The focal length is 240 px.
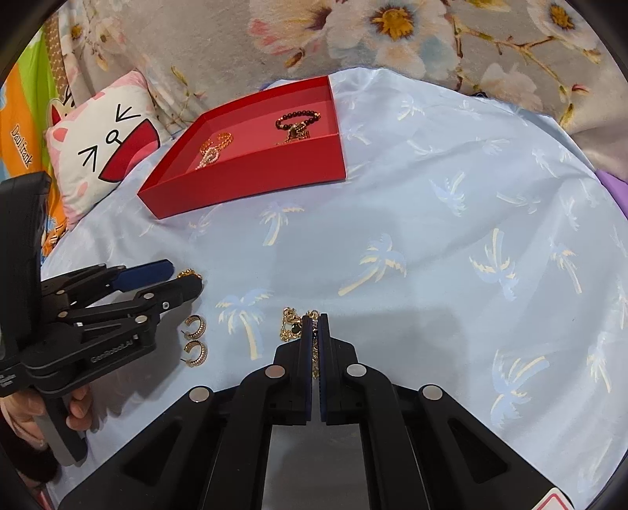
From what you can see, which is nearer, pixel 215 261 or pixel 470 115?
pixel 215 261

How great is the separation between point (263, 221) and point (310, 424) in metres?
0.165

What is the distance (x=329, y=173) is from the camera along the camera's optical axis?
0.218 m

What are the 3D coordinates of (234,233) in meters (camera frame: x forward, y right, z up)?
(0.208, -0.072, 0.027)

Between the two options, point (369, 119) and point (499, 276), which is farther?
point (369, 119)

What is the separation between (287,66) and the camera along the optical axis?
35.2 centimetres

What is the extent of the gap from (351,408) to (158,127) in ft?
2.313

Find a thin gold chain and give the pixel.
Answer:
[289, 325]

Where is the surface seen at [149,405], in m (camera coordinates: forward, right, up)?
(0.116, -0.114, -0.097)

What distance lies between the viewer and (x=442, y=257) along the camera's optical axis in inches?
5.86

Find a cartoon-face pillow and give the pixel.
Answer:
(103, 146)

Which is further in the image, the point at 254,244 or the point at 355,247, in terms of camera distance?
the point at 254,244

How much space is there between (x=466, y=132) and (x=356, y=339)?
0.276m

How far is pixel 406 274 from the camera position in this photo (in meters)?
0.147

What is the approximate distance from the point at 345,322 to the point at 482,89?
45.3 centimetres

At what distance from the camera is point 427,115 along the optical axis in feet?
0.832

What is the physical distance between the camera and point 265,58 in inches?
13.39

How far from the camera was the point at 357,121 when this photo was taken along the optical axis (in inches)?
11.30

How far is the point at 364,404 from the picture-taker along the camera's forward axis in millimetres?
65
